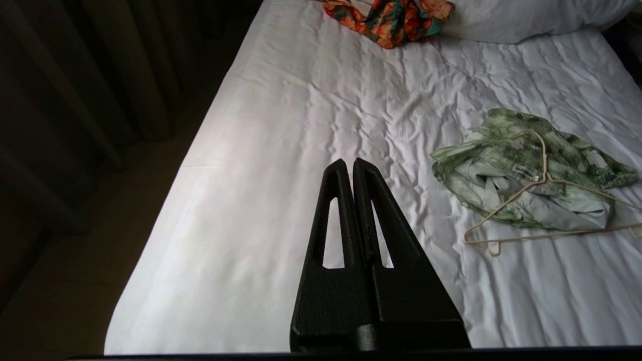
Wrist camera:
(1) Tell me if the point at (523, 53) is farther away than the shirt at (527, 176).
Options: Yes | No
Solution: Yes
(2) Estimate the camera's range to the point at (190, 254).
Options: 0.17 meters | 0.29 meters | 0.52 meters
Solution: 0.52 meters
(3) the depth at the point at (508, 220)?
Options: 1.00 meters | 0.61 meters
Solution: 0.61 meters
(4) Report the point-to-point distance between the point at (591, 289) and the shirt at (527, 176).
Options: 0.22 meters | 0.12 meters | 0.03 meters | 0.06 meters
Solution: 0.22 meters
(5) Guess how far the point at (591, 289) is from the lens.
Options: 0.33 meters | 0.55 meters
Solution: 0.55 meters
